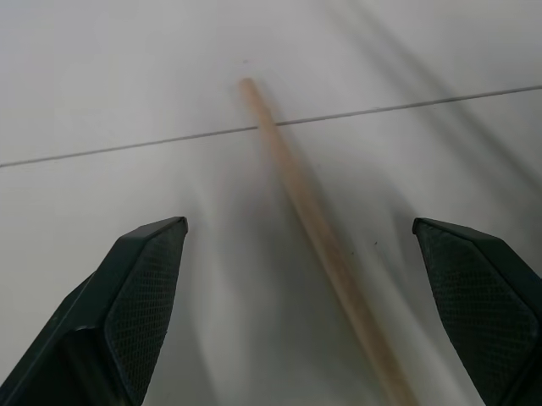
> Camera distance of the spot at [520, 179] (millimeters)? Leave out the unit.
133
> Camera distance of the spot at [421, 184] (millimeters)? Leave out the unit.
129
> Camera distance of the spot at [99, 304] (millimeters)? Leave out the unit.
59
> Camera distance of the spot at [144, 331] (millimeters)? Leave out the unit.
69
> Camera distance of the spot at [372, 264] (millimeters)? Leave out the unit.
111
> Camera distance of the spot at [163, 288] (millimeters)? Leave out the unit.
82
